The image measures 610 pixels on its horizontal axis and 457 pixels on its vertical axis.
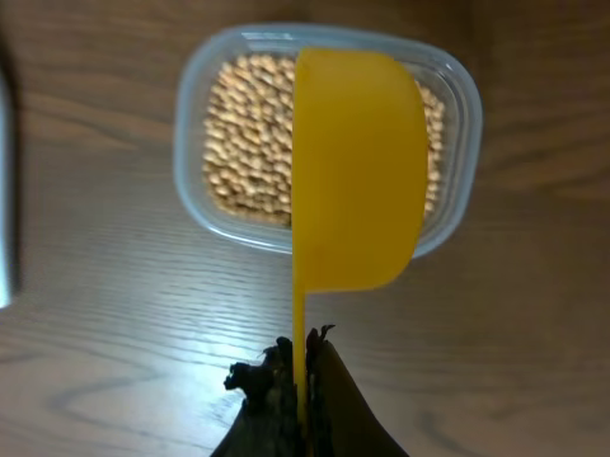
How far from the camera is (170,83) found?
28.5cm

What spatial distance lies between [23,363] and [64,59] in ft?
0.823

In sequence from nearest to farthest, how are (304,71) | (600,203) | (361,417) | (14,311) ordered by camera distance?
(361,417), (304,71), (600,203), (14,311)

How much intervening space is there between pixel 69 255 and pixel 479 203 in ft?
1.020

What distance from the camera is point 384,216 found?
88mm

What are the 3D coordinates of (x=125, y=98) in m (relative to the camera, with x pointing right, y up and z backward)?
(-0.128, 0.093, -0.288)

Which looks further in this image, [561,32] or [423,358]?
[423,358]

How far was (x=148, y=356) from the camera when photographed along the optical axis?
33.1cm

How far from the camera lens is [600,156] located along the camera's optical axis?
0.285 m

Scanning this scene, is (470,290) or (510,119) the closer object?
(510,119)

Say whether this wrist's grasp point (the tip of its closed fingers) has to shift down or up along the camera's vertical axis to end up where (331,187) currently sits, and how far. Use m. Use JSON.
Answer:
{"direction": "up", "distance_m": 0.043}

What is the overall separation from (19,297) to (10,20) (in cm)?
20.9

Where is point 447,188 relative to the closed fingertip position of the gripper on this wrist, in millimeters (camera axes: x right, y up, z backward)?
(83, 56, -135)

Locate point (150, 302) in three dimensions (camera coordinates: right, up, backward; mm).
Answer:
(-122, -59, -321)

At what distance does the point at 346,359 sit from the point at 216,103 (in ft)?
0.698

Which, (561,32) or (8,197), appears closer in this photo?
(561,32)

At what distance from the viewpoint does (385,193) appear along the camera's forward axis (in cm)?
8.7

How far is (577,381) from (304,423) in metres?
0.339

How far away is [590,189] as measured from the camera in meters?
0.290

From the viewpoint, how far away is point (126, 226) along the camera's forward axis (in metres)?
0.308

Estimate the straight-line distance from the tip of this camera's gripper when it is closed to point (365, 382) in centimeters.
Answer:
25.4

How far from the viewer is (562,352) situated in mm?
315

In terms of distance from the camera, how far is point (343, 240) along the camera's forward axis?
0.087 m

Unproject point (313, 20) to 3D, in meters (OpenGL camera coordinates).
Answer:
(0.005, 0.138, -0.272)

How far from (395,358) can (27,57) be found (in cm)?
35.1

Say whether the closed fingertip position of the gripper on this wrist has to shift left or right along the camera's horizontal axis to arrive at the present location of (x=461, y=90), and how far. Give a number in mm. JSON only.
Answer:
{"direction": "right", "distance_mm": 85}

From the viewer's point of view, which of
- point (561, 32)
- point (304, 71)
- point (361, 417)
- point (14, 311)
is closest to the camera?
point (361, 417)
